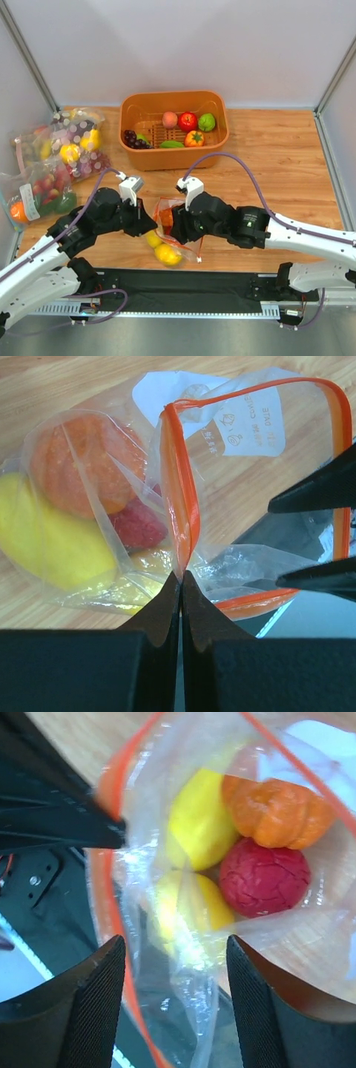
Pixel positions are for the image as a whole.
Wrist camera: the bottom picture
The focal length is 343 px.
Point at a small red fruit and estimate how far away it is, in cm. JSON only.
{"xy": [264, 876], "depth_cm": 24.1}
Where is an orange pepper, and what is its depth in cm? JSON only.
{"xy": [280, 809], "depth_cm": 22.5}
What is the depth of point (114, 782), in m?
0.147
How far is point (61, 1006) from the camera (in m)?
0.076
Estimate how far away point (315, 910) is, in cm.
28.4
